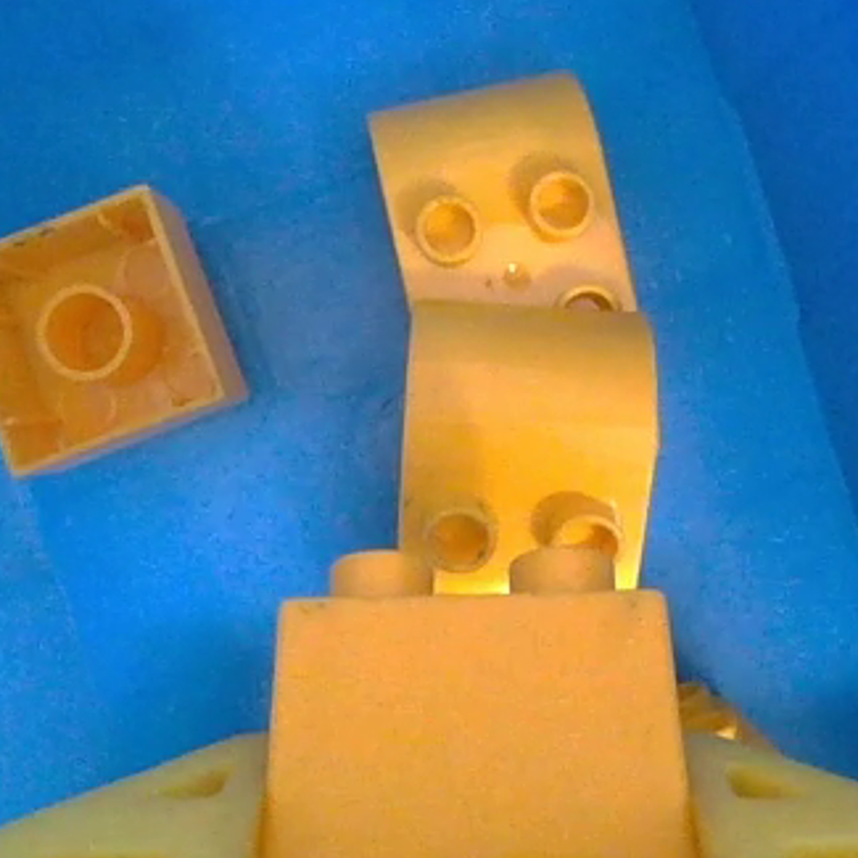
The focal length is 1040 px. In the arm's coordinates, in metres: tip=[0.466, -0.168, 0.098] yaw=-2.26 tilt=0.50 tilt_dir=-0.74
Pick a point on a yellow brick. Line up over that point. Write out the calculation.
Yellow brick: pixel (481, 830)
Spot straight below the gripper: (473, 797)
Gap right in the picture ≈ 0.000 m
Gap up in the picture ≈ 0.003 m
Picture right, in the arm's axes = (cos(yaw), sin(yaw)) = (cos(-2.26), sin(-2.26)) = (-0.636, -0.772)
Picture up, in the arm's axes = (-sin(yaw), cos(yaw)) = (0.772, -0.636)
Move = gap right * picture right + gap up * picture up = 0.000 * (-0.636, -0.772) + 0.003 * (0.772, -0.636) = (0.002, -0.002) m
Target = tip + move = (0.466, -0.168) + (0.002, -0.002) = (0.468, -0.170) m
Distance to move = sqrt(0.002^2 + (-0.002)^2) = 0.003 m
Lined up before the move (within 0.02 m)? 0.003 < 0.02, so yes
